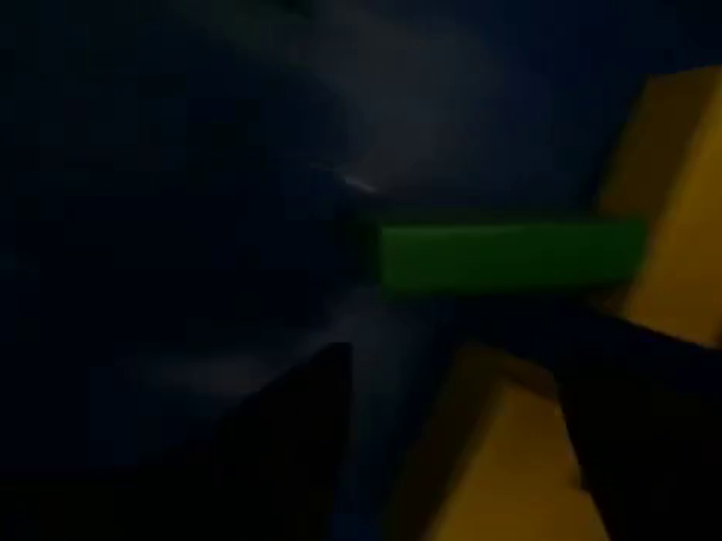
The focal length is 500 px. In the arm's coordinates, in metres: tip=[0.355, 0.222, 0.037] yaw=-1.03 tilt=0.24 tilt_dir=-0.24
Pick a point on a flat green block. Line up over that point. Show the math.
Flat green block: at (511, 254)
Where the gripper would land: (440, 344)
Error right in the image ≈ 0.008 m
Error up in the image ≈ 0.027 m
Image right, in the arm's axes = (cos(yaw), sin(yaw)) = (cos(-1.03), sin(-1.03)) = (0.515, -0.857)
Image up, in the arm's axes = (-sin(yaw), cos(yaw)) = (0.857, 0.515)
Move = error right × image right + error up × image up = 0.008 × (0.515, -0.857) + 0.027 × (0.857, 0.515) = (0.027, 0.007) m
New position = tip + move = (0.355, 0.222) + (0.027, 0.007) = (0.382, 0.229) m
Length of the move = √(0.027² + 0.007²) = 0.028 m
Lined up before the move (within 0.02 m)? 0.028 ≥ 0.02, so no
